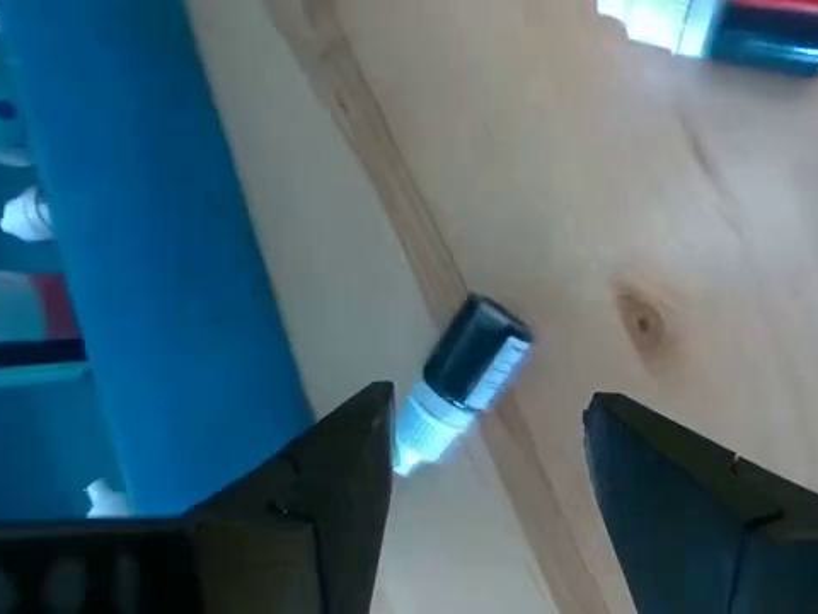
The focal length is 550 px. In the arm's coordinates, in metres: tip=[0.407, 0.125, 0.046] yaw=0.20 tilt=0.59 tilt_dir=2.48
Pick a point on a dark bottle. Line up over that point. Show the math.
Dark bottle: at (466, 364)
Going straight down, the gripper lands at: (535, 398)
Error right in the image ≈ -0.012 m
Error up in the image ≈ 0.008 m
Image right, in the arm's axes = (cos(yaw), sin(yaw)) = (cos(0.20), sin(0.20)) = (0.980, 0.199)
Image up, in the arm's axes = (-sin(yaw), cos(yaw)) = (-0.199, 0.980)
Move = error right · image right + error up · image up = -0.012 · (0.980, 0.199) + 0.008 · (-0.199, 0.980) = (-0.013, 0.005) m
Target = tip + move = (0.407, 0.125) + (-0.013, 0.005) = (0.394, 0.130) m
Distance to move = √((-0.013)² + 0.005²) = 0.014 m
Lined up to begin with (within 0.02 m)? 0.014 < 0.02, so yes
